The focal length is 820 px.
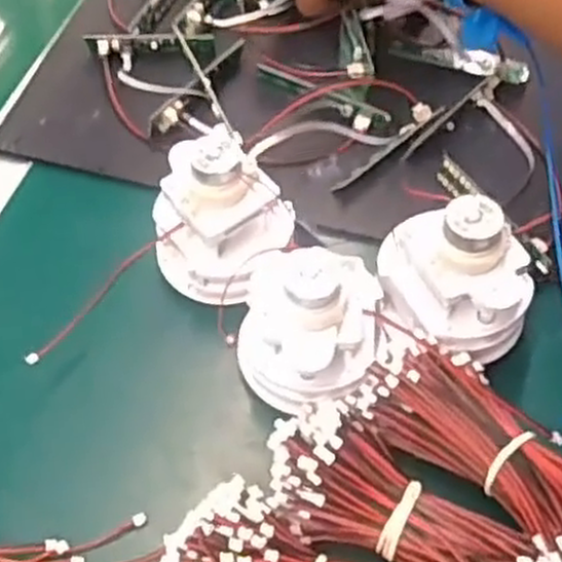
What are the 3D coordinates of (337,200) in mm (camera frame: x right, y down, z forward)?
(32, -45, 461)

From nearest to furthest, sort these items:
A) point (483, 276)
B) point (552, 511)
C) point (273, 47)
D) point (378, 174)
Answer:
point (552, 511) → point (483, 276) → point (378, 174) → point (273, 47)

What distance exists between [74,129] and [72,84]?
0.122 ft

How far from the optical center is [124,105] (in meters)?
0.50

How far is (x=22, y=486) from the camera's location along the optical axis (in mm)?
392

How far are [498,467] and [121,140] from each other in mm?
280

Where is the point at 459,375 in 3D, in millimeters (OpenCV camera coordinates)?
(78, 41, 371)

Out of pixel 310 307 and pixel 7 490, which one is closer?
pixel 310 307

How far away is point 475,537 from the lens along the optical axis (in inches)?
13.08

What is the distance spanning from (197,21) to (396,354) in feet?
0.84

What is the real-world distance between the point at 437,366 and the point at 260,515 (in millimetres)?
101

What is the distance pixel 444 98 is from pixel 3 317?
0.29 metres

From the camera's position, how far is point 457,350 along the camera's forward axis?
38.8cm

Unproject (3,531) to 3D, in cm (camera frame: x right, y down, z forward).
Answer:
(-12.9, 11.6, 38.2)

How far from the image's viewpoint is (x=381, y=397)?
1.220ft

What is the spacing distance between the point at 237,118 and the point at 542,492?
0.28 meters

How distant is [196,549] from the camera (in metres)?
0.34

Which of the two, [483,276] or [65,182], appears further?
[65,182]

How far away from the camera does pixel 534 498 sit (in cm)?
33.5

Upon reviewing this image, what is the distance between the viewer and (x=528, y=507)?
338 mm

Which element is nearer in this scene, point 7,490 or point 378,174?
point 7,490

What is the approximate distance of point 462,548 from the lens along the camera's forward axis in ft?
1.09

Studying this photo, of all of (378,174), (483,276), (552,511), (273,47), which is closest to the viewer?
(552,511)
